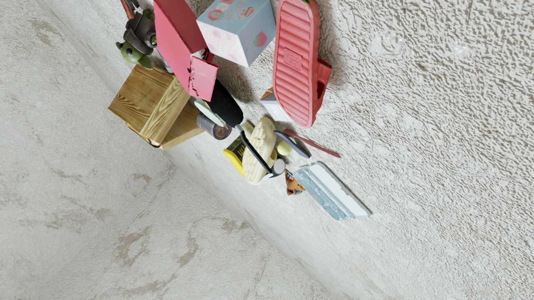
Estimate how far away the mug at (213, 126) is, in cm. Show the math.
Edges: (196, 119), (229, 135)
Real span across the view: about 12.6 cm
Span in pixels = sqrt((229 - 196)^2 + (135 - 119)^2) = 37 px
Focal length: about 380 px
Distance from the camera = focal length * real span / span in pixels = 380 * 12.6 / 37 = 129.4 cm
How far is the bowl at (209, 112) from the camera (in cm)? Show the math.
Edges: (195, 98), (223, 126)
Real span across the view: about 12.3 cm
Span in pixels = sqrt((223 - 195)^2 + (126 - 98)^2) = 40 px
Distance from the camera = focal length * real span / span in pixels = 380 * 12.3 / 40 = 116.8 cm
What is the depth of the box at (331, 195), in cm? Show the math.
Edges: (304, 165), (355, 218)
Real span across the view: about 20.8 cm
Span in pixels = sqrt((355 - 304)^2 + (218 - 165)^2) = 74 px
Distance from the camera = focal length * real span / span in pixels = 380 * 20.8 / 74 = 106.8 cm
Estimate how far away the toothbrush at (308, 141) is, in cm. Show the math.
Edges: (283, 130), (340, 157)
Real span across the view: about 15.5 cm
Span in pixels = sqrt((340 - 283)^2 + (157 - 130)^2) = 63 px
Distance from the camera = focal length * real span / span in pixels = 380 * 15.5 / 63 = 93.5 cm
